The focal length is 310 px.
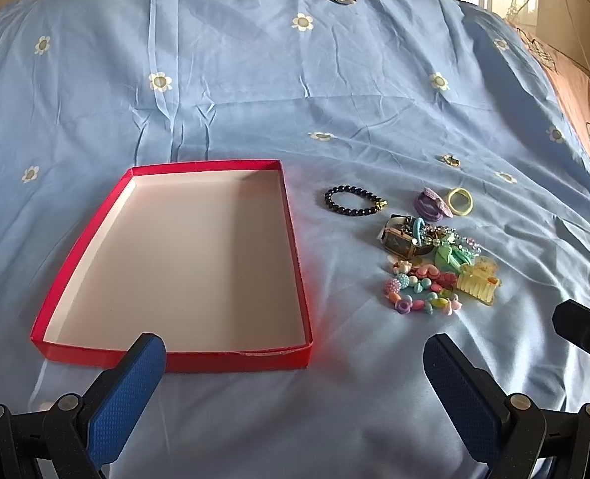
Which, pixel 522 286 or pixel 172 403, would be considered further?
pixel 522 286

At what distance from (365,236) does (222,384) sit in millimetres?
203

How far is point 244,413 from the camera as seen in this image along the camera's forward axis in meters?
0.165

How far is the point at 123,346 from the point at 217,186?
24.4 centimetres

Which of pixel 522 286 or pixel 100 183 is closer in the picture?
pixel 522 286

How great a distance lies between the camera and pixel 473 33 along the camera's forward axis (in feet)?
1.997

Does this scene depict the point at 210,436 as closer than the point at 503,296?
Yes

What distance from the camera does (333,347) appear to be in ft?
0.667

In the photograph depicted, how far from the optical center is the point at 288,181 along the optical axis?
0.403 metres

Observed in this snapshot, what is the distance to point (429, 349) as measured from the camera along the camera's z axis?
0.332 ft

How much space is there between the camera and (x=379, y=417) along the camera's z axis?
15.3 centimetres

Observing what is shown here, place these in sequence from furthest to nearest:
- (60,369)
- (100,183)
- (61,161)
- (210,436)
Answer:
1. (61,161)
2. (100,183)
3. (60,369)
4. (210,436)

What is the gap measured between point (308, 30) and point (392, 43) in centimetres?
19.2

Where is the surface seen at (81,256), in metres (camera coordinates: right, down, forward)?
(-0.209, 0.015, 0.250)

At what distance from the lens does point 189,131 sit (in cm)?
52.0

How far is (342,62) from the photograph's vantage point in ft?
1.854

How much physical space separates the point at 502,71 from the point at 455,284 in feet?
2.286

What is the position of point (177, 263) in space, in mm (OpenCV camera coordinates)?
(-110, 22, 273)

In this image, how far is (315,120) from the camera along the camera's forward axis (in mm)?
544

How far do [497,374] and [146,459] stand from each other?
23.3 cm

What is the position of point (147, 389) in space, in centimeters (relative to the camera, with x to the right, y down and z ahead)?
(-4.9, 4.9, 8.5)

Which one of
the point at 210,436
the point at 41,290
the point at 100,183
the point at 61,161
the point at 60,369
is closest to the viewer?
the point at 210,436

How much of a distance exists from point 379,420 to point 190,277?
0.191 meters
